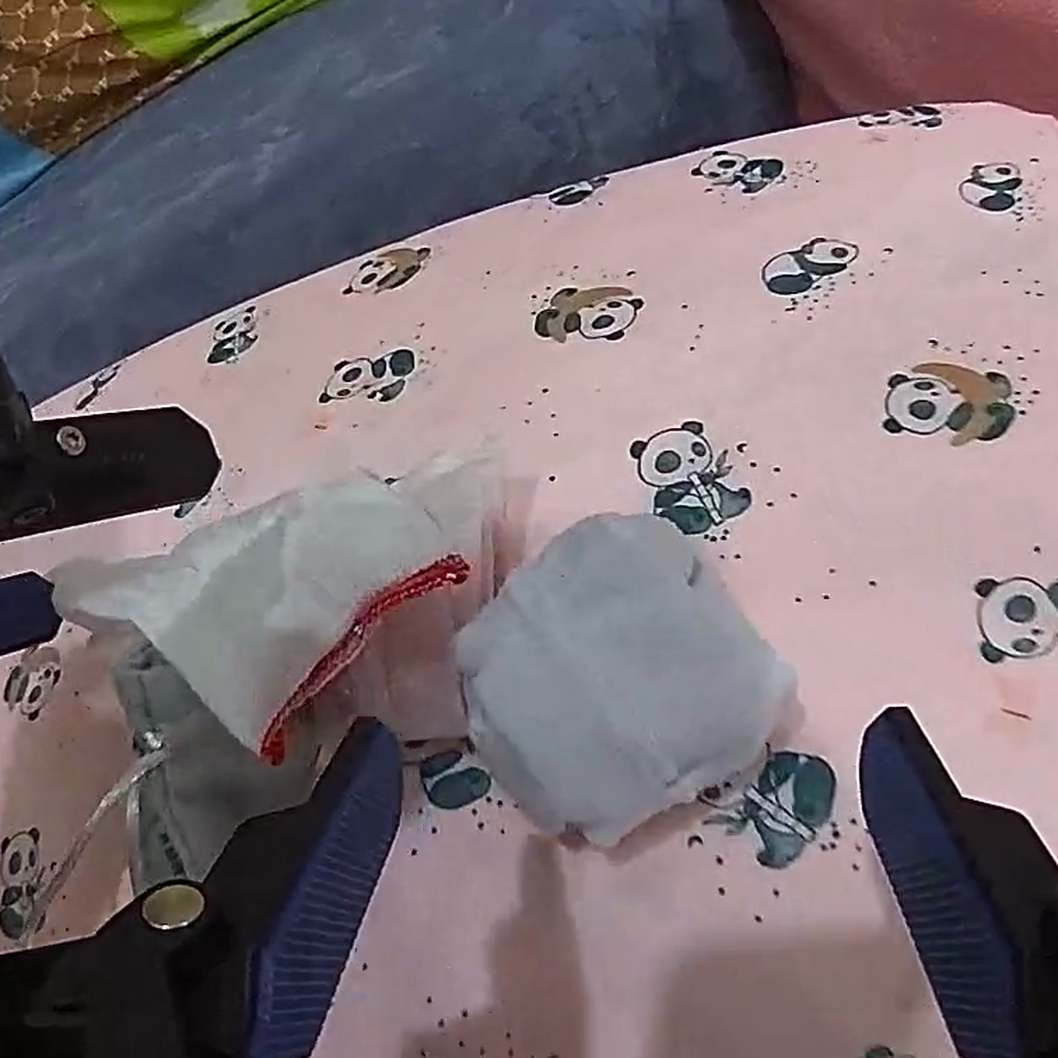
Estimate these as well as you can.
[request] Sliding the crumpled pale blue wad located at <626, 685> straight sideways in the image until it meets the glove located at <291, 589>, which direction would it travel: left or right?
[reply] left
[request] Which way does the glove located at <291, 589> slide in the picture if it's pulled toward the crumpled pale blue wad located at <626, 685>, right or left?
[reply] right
